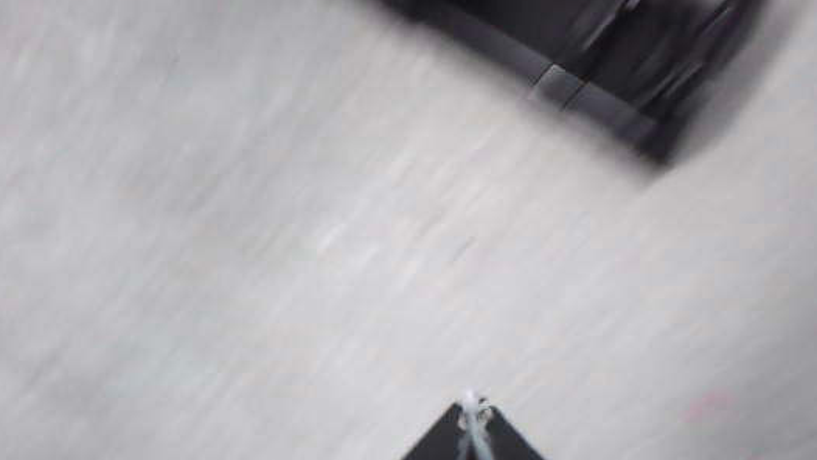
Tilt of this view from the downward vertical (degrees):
23
